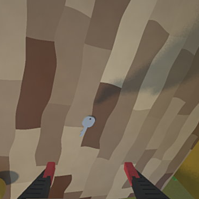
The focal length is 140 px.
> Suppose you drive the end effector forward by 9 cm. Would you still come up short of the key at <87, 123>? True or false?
True
